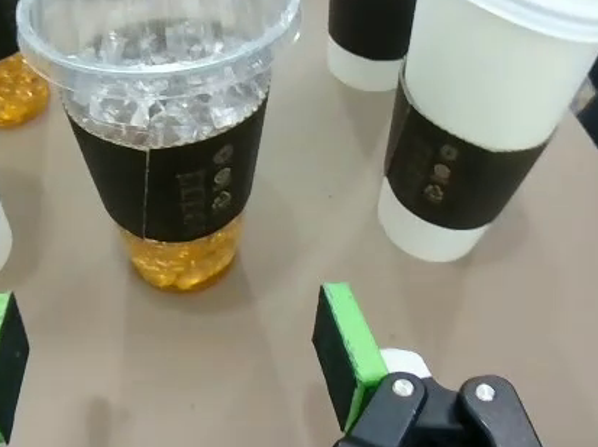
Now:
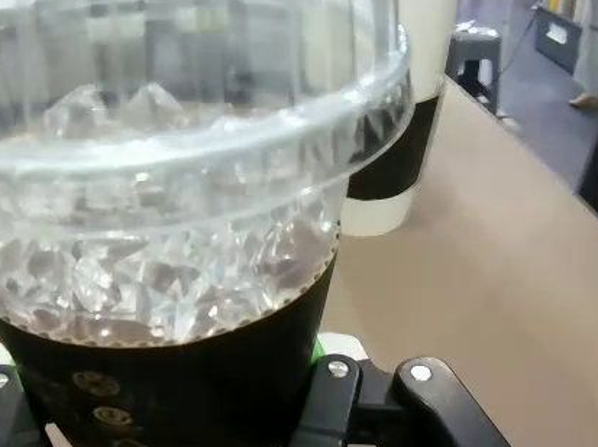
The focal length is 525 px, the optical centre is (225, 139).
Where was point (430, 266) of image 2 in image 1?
hidden
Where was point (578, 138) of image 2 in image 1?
hidden
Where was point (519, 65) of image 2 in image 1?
out of view
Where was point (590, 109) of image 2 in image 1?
hidden
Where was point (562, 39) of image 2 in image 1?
out of view
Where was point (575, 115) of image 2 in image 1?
hidden
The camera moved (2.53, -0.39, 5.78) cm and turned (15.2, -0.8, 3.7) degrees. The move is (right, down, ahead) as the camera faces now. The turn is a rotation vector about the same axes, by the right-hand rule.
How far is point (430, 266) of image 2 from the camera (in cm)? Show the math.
In image 1: hidden, so can't triangulate
Depth by eye ≈ 26.8 cm
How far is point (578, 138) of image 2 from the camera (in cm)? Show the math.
In image 1: hidden, so can't triangulate
Depth by eye ≈ 203.2 cm
